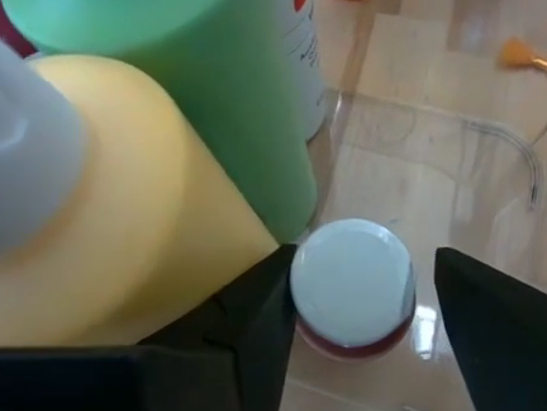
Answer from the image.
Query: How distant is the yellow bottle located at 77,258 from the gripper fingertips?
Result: 7.3 centimeters
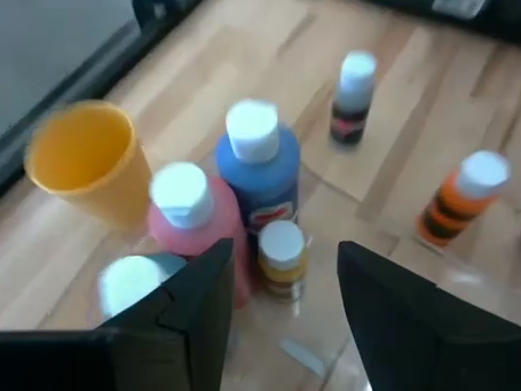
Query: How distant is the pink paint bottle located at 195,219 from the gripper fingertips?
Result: 8.3 centimeters
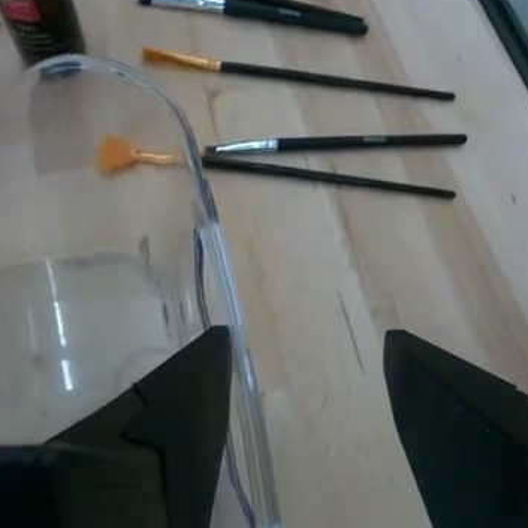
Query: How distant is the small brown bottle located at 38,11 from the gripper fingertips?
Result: 19.9 centimeters
